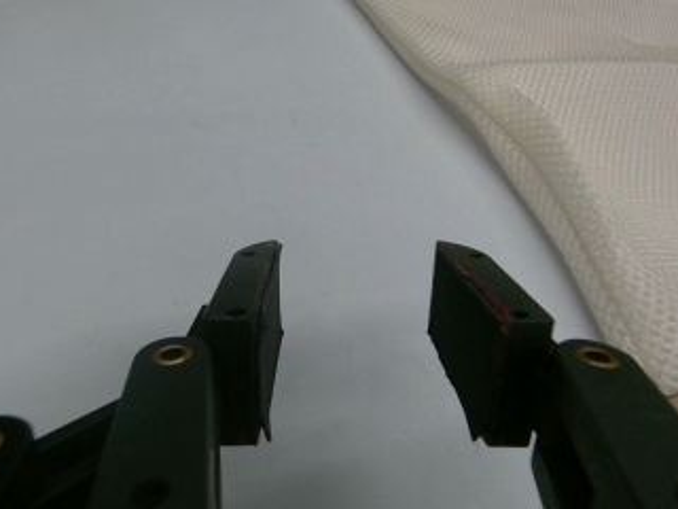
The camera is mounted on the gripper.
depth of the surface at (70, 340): 5.4 inches
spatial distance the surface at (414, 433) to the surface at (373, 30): 9.7 inches
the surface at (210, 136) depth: 8.1 inches
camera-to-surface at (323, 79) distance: 9.7 inches
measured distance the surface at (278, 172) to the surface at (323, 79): 3.1 inches
